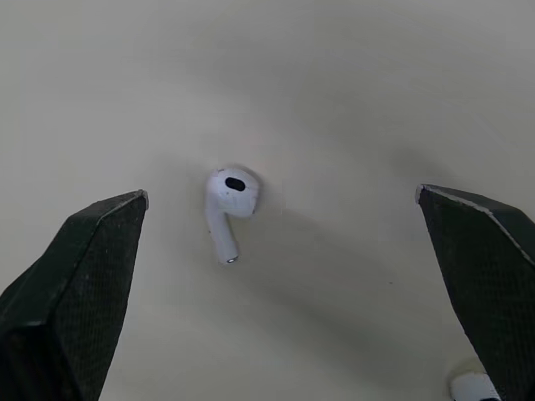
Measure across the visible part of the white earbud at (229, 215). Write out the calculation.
Physical size: about 3.1 cm
Endpoints: (226, 263), (234, 168)
Apparent size = sqrt((234 - 226)^2 + (263 - 168)^2) = 95 px
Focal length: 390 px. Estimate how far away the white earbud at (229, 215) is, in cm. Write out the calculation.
Depth = focal length * physical size / apparent size = 390 * 3.1 / 95 = 12.7 cm
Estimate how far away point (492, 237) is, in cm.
7.1
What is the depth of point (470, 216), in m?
0.078
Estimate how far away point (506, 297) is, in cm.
6.9
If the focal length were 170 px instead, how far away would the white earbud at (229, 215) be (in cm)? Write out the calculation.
Depth = focal length * physical size / apparent size = 170 * 3.1 / 95 = 5.5 cm
